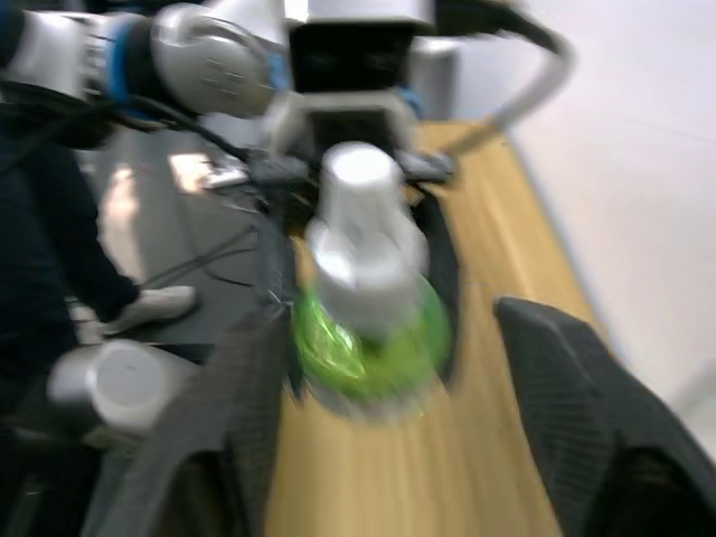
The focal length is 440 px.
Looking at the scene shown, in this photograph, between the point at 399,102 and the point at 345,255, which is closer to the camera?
the point at 345,255

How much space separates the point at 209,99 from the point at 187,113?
28mm

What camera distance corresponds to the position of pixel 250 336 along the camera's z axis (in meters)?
0.08

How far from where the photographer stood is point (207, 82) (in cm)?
23.9

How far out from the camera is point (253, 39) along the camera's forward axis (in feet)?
0.73

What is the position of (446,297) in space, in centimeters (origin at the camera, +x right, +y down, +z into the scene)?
(2.9, 1.0, 14.5)

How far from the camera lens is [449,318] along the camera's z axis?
0.13 m

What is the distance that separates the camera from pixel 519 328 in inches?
3.46

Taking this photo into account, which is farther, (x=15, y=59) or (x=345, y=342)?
(x=15, y=59)

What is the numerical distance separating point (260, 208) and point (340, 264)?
2.90 inches

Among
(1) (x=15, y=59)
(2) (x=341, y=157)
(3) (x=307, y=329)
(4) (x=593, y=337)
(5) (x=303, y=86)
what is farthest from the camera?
(1) (x=15, y=59)

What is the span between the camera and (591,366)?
6.7cm

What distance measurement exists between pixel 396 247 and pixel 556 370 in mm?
42

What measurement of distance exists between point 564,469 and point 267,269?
0.10 meters

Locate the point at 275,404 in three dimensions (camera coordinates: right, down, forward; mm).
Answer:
(-15, 24, 77)

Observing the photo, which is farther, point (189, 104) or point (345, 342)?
point (189, 104)

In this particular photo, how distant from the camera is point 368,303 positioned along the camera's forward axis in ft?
0.34

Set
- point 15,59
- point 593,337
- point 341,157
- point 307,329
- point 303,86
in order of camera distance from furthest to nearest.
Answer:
point 15,59 → point 303,86 → point 307,329 → point 341,157 → point 593,337

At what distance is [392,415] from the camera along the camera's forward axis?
0.12 meters

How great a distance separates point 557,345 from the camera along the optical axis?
0.07 m

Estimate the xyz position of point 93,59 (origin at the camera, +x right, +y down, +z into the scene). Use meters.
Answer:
(-0.160, -0.124, 0.260)

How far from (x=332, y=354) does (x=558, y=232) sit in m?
0.41

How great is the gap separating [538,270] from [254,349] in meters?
0.41
